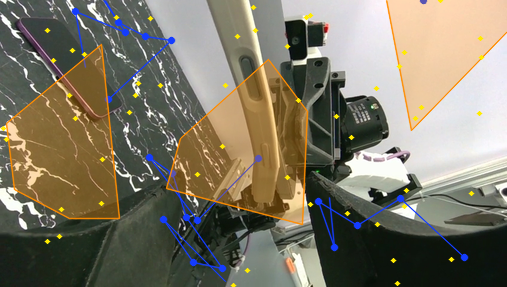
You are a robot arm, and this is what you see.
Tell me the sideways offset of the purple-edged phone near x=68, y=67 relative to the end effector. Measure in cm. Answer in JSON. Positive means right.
{"right_cm": -24.3}
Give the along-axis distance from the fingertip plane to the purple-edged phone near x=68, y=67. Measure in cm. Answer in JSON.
{"estimate_cm": 22.2}
